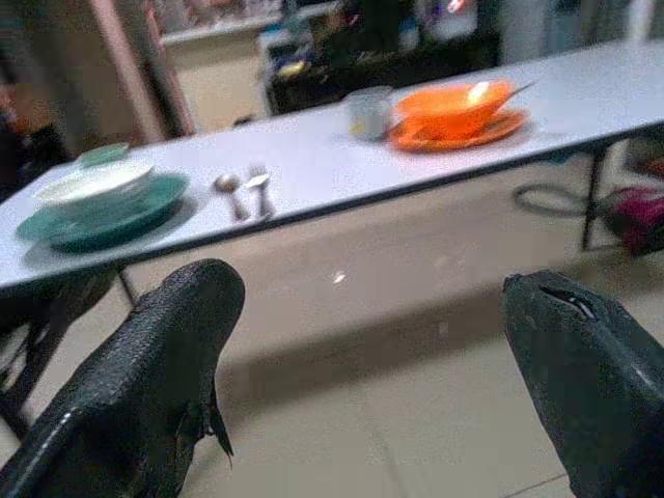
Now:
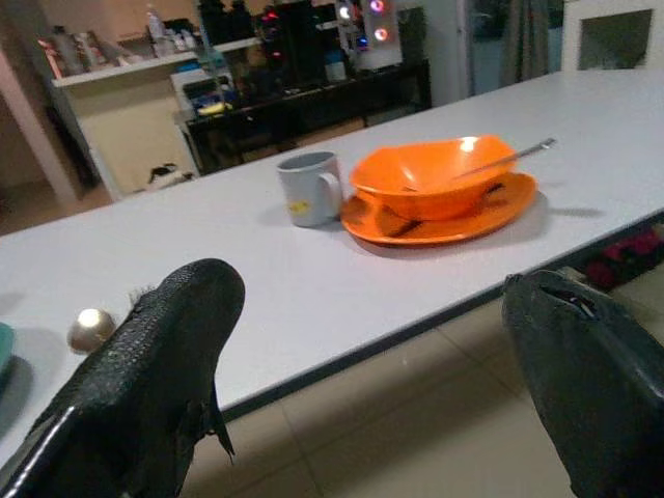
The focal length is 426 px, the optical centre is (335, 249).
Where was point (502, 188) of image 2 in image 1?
[507, 120]
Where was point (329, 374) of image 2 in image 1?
[366, 205]
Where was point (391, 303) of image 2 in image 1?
[410, 176]
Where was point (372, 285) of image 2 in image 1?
[401, 169]
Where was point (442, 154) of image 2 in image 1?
[463, 93]
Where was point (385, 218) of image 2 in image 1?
[418, 135]
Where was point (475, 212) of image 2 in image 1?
[482, 133]
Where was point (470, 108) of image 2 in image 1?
[516, 70]
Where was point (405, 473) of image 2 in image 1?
[425, 367]
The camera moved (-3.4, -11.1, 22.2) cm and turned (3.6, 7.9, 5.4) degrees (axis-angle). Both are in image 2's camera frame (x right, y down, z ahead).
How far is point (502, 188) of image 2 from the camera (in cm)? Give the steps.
In image 1: (507, 120)
Lens distortion: small
Corrected for the turn = (507, 120) rotated by (-3.6, -7.9, -5.4) degrees = (429, 142)
Parallax in x = 429 − 502 = -73 px
Pixels from centre = 429 − 335 = 94 px
Depth = (focal length × move right − pixels from centre × move ahead) ÷ parallax = (426 × (-3.4) − 94 × 22.2) ÷ (-73) = (-1448.4 − 2086.8) ÷ (-73) = -3535.2 ÷ (-73) = 48.4 cm
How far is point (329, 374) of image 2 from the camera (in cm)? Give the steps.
In image 1: (366, 205)
Lens distortion: small
Corrected for the turn = (366, 205) rotated by (-3.6, -7.9, -5.4) degrees = (304, 232)
Parallax in y = 232 − 374 = -142 px
Pixels from centre = 232 − 249 = -17 px
Depth = (focal length × move down − pixels from centre × move ahead) ÷ parallax = (426 × (-11.1) − (-17) × 22.2) ÷ (-142) = (-4728.6 − (-377.4)) ÷ (-142) = -4351.2 ÷ (-142) = 30.6 cm
